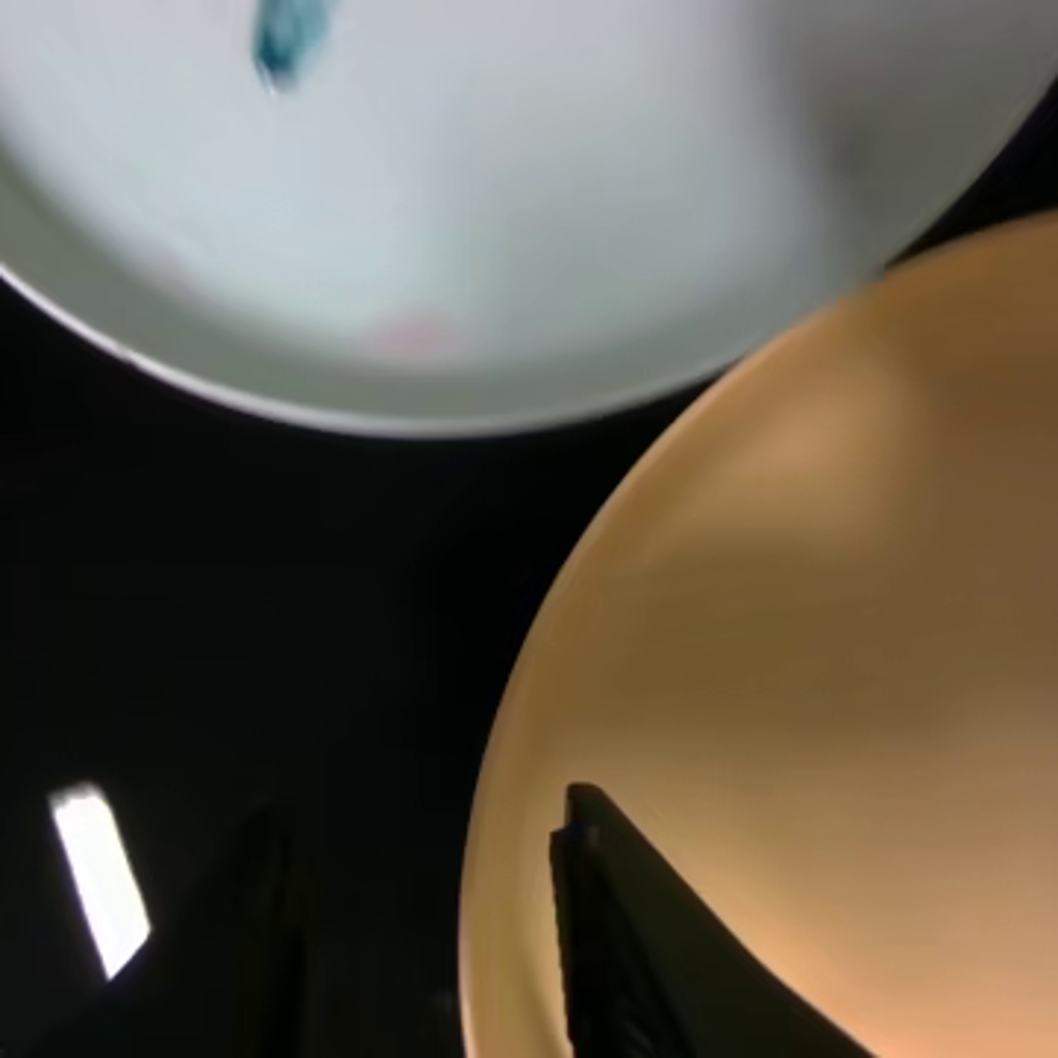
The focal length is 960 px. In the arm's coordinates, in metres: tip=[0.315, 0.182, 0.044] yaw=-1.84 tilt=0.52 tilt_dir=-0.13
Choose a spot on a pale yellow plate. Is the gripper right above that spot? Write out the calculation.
Pale yellow plate: pixel (938, 659)
Going straight down, the gripper lands at: (431, 786)
Gap right in the picture ≈ 0.072 m
Gap up in the picture ≈ 0.020 m
Picture right, in the arm's axes = (cos(yaw), sin(yaw)) = (cos(-1.84), sin(-1.84)) = (-0.266, -0.964)
Picture up, in the arm's axes = (-sin(yaw), cos(yaw)) = (0.964, -0.266)
Move = gap right · picture right + gap up · picture up = 0.072 · (-0.266, -0.964) + 0.020 · (0.964, -0.266) = (0.000, -0.075) m
New position = tip + move = (0.315, 0.182) + (0.000, -0.075) = (0.315, 0.107) m
Length of the move = √(0.000² + (-0.075)²) = 0.075 m
Lined up (within 0.02 m)? 0.075 ≥ 0.02, so no
